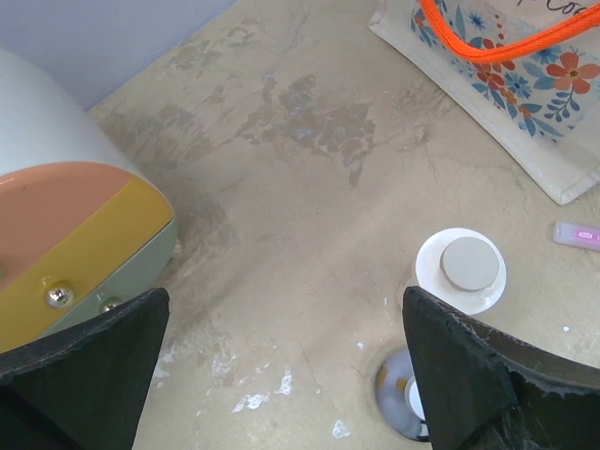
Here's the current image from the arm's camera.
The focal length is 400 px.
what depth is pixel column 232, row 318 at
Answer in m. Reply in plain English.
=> Looks like 0.440 m.
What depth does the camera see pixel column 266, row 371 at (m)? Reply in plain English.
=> 0.418 m, roughly.
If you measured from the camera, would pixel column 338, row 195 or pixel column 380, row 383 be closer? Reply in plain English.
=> Looks like pixel column 380, row 383.
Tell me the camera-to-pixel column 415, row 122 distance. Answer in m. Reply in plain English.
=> 0.492 m or so.
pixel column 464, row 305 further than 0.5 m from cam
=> nope
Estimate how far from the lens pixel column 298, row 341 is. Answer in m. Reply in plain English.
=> Looks like 0.424 m.
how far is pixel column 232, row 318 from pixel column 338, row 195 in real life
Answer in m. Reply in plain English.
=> Around 0.187 m.
